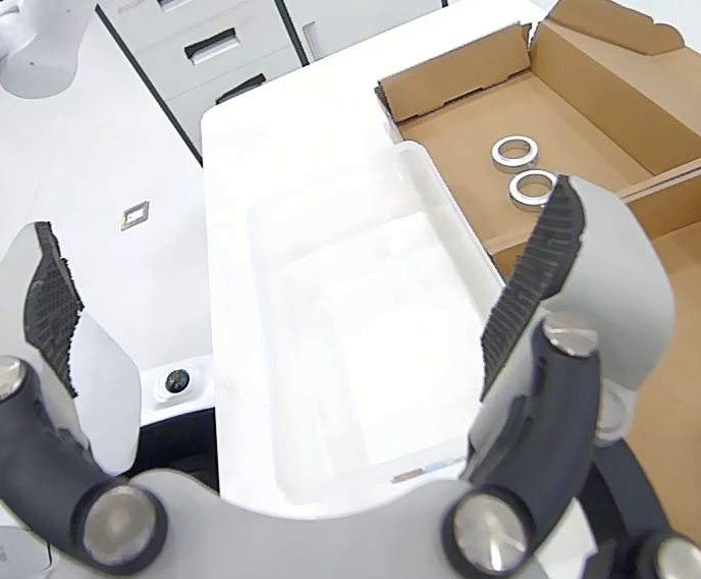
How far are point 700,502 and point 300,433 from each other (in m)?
0.300

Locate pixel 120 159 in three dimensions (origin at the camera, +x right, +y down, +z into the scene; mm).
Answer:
(-1103, -595, 2160)

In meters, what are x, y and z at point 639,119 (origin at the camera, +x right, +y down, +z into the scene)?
(0.300, -0.174, 0.503)

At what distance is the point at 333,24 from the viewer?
3.450 feet

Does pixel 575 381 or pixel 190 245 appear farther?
pixel 190 245

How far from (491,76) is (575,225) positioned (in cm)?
63.7

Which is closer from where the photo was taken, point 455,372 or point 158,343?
point 455,372

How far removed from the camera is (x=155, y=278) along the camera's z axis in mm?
1619

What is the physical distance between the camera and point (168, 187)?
1.901 meters

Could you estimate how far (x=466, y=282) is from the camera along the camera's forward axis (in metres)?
0.491

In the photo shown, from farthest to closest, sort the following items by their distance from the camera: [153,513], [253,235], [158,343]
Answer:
[158,343] > [253,235] > [153,513]

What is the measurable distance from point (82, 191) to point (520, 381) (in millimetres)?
2439

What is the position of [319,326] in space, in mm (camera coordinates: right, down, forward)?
(-39, 38, 523)

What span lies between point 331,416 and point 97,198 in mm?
1990

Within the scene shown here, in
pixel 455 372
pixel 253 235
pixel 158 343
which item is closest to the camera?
pixel 455 372

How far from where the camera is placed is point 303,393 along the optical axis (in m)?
0.488

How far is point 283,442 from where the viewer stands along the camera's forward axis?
401 millimetres

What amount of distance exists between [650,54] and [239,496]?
788 mm

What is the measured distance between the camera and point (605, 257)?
8.4 cm

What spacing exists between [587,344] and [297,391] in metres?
0.431

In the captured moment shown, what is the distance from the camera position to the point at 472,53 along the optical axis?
619 mm

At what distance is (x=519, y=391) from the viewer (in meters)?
0.083

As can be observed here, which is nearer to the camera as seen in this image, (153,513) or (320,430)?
(153,513)
